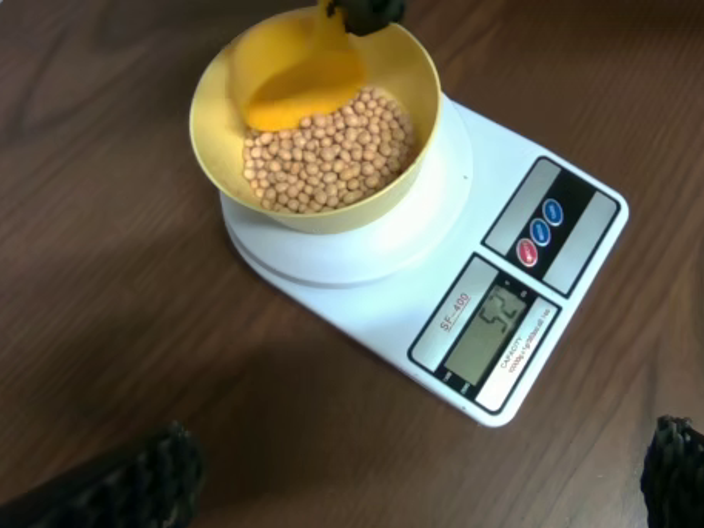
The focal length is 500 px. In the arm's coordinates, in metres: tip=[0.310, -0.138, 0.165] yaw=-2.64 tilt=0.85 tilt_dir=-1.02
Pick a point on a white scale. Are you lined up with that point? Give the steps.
White scale: at (450, 284)
Where the gripper would land if it went straight down: (443, 471)
Error right in the image ~ 0.005 m
Error up in the image ~ 0.092 m
Image right, in the arm's axes = (cos(yaw), sin(yaw)) = (cos(-2.64), sin(-2.64)) = (-0.877, -0.481)
Image up, in the arm's axes = (-sin(yaw), cos(yaw)) = (0.481, -0.877)
Move = error right * image right + error up * image up = 0.005 * (-0.877, -0.481) + 0.092 * (0.481, -0.877) = (0.040, -0.083) m
Goal = tip + move = (0.310, -0.138) + (0.040, -0.083) = (0.350, -0.221) m
Length of the move = sqrt(0.040**2 + (-0.083)**2) = 0.092 m
Lined up (within 0.02 m)? 0.092 >= 0.02, so no
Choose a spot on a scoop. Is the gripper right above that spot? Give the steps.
Scoop: at (296, 66)
Where the gripper would land if it went straight down: (443, 471)
Error right in the image ~ -0.073 m
Error up in the image ~ 0.194 m
Image right, in the arm's axes = (cos(yaw), sin(yaw)) = (cos(-2.64), sin(-2.64)) = (-0.877, -0.481)
Image up, in the arm's axes = (-sin(yaw), cos(yaw)) = (0.481, -0.877)
Move = error right * image right + error up * image up = -0.073 * (-0.877, -0.481) + 0.194 * (0.481, -0.877) = (0.157, -0.135) m
Goal = tip + move = (0.310, -0.138) + (0.157, -0.135) = (0.467, -0.273) m
Length of the move = sqrt(0.157**2 + (-0.135)**2) = 0.207 m
Lined up (within 0.02 m)? 0.207 >= 0.02, so no
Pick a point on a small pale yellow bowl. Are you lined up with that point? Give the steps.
Small pale yellow bowl: at (402, 74)
Where the gripper would land if it went straight down: (443, 471)
Error right in the image ~ -0.018 m
Error up in the image ~ 0.192 m
Image right, in the arm's axes = (cos(yaw), sin(yaw)) = (cos(-2.64), sin(-2.64)) = (-0.877, -0.481)
Image up, in the arm's axes = (-sin(yaw), cos(yaw)) = (0.481, -0.877)
Move = error right * image right + error up * image up = -0.018 * (-0.877, -0.481) + 0.192 * (0.481, -0.877) = (0.108, -0.160) m
Goal = tip + move = (0.310, -0.138) + (0.108, -0.160) = (0.418, -0.298) m
Length of the move = sqrt(0.108**2 + (-0.160)**2) = 0.193 m
Lined up (within 0.02 m)? 0.193 >= 0.02, so no
